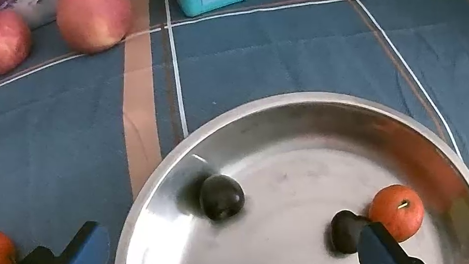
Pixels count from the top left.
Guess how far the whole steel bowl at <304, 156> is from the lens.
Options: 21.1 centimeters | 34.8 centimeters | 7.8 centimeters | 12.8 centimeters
21.1 centimeters
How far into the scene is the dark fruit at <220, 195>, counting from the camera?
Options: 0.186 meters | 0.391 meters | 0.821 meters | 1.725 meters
0.186 meters
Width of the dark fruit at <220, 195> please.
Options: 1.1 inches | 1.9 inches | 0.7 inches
1.1 inches
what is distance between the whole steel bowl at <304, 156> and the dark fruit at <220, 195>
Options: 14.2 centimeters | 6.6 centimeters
6.6 centimeters
